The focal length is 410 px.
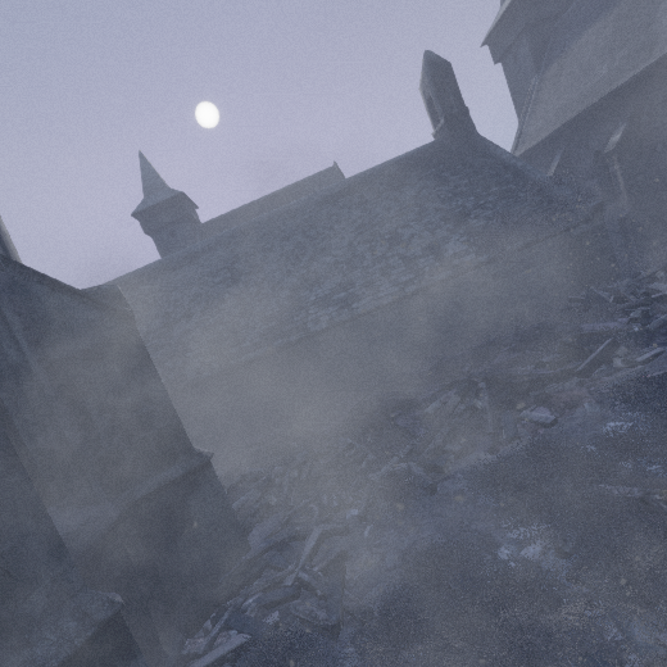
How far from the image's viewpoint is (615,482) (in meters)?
5.25

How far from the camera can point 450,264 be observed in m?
16.2

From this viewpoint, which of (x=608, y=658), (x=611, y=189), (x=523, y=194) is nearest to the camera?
(x=608, y=658)

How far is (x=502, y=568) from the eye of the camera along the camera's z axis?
190 inches

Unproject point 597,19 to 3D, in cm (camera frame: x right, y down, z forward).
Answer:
(1257, -1493, 2096)

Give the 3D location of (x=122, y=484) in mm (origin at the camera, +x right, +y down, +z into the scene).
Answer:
(-3155, 2258, 5913)

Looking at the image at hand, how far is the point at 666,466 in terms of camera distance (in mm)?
5610

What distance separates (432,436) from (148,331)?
14349 mm

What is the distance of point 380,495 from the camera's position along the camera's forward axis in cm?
725

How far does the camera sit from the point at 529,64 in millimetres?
26271

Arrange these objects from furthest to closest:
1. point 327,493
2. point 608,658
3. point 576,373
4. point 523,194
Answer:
point 523,194 > point 576,373 > point 327,493 > point 608,658

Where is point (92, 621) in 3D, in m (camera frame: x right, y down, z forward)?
(-1.86, 2.23, 2.99)

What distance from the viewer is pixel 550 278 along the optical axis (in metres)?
16.3

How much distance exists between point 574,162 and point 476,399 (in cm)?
1890

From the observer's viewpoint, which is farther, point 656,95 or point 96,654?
point 656,95

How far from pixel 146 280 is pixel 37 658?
20.6m

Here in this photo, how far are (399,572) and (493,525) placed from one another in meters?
1.50

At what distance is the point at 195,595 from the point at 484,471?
501 cm

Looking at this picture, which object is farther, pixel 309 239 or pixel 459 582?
pixel 309 239

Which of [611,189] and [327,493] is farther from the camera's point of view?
[611,189]

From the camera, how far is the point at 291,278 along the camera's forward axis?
58.9 feet

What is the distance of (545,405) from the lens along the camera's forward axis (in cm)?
859

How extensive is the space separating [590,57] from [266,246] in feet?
58.4
